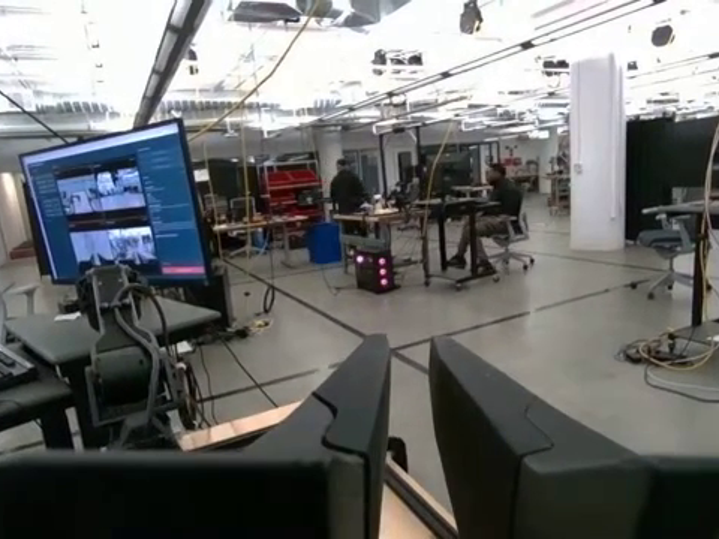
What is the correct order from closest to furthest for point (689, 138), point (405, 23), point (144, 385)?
point (144, 385)
point (689, 138)
point (405, 23)

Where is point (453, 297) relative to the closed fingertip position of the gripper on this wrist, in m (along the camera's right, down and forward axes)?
(0.970, 0.270, 4.963)

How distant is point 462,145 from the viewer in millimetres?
5862

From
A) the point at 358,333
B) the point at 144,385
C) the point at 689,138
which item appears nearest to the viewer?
the point at 144,385

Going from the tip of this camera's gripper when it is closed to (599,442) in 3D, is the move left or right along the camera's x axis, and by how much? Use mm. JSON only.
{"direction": "right", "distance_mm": 19}

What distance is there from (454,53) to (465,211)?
183.7cm

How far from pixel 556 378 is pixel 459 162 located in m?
3.107

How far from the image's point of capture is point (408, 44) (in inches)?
215.96

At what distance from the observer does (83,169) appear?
1368 millimetres

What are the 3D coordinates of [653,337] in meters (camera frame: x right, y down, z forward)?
(2.195, 0.507, 3.566)

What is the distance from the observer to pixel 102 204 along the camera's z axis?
1370mm

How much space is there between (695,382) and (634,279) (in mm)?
2512

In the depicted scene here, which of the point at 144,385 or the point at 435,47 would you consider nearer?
the point at 144,385

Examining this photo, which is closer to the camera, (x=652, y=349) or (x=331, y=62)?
(x=652, y=349)

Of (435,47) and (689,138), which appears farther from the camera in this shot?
(435,47)

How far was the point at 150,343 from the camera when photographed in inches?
20.45

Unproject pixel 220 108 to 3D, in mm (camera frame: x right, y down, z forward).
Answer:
(-1546, -1799, 5405)

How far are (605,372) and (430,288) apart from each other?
8.325 ft

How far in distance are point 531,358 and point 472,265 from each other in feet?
7.656

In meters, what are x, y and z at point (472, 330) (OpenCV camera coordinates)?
(0.956, 0.511, 4.082)

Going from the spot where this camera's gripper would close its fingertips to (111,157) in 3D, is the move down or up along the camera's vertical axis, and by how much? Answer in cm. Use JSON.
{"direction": "up", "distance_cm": 32.0}

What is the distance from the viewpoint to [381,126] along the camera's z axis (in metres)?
5.817

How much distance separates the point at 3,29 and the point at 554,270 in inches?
233.93

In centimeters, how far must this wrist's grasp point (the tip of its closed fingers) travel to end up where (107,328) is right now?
51.0

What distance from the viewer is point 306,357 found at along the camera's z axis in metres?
3.814

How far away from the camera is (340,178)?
19.184 feet

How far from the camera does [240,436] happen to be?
3.228ft
